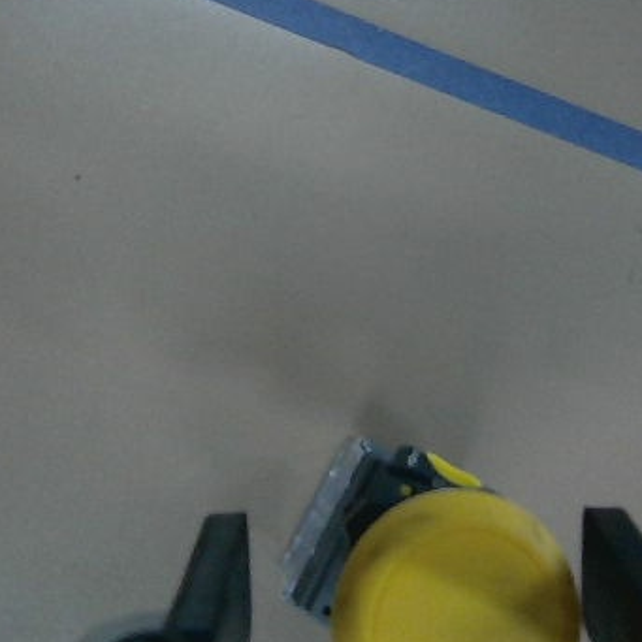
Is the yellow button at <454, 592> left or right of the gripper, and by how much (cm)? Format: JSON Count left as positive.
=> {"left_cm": -0.5}
